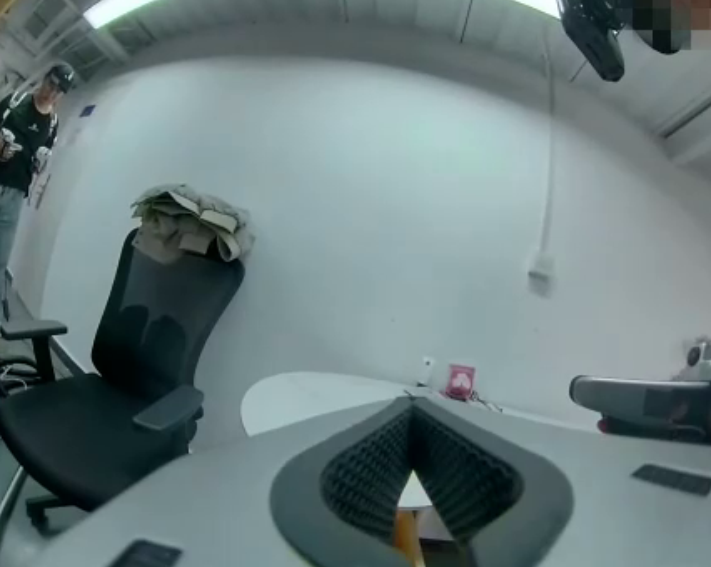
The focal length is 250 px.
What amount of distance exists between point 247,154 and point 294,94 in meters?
0.382

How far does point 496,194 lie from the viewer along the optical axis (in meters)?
0.883

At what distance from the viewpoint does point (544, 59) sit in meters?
0.845

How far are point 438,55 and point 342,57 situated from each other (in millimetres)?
504

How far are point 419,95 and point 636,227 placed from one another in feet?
4.178

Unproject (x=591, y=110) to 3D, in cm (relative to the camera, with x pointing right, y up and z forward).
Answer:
(127.1, 99.7, 84.7)

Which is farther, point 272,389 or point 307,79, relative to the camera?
point 307,79

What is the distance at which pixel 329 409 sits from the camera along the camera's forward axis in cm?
53.3

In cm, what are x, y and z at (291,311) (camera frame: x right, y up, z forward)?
(-23.9, -10.2, 94.3)

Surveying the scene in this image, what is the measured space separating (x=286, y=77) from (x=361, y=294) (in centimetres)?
118.9

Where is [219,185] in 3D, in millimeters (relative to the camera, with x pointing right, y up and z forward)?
(-622, 428, 1063)

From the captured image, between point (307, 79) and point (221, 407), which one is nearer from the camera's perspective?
point (221, 407)

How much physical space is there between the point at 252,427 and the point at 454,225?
87.9cm

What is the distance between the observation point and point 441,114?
37.70 inches

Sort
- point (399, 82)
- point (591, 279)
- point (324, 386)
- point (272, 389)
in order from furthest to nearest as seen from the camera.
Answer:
point (399, 82)
point (591, 279)
point (324, 386)
point (272, 389)

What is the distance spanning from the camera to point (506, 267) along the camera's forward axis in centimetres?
84.5

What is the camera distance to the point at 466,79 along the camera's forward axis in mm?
965

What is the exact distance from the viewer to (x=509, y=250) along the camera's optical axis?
85.0 centimetres

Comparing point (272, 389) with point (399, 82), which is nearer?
point (272, 389)

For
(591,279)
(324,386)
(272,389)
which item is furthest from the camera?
(591,279)

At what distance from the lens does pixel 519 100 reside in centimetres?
91.3

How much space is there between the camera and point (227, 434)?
91.8cm

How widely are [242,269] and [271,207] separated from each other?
0.974 feet
